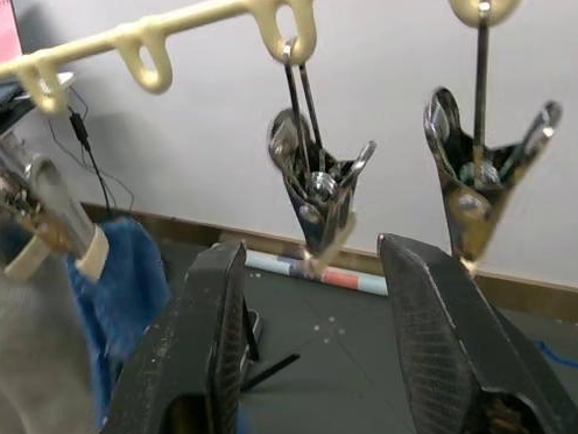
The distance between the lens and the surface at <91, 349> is 19.0 cm.
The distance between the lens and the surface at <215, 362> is 6.4 cm.
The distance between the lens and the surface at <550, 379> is 6.3 cm.
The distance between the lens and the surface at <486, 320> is 6.9 cm.
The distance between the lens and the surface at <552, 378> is 6.3 cm.
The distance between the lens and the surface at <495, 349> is 6.5 cm.
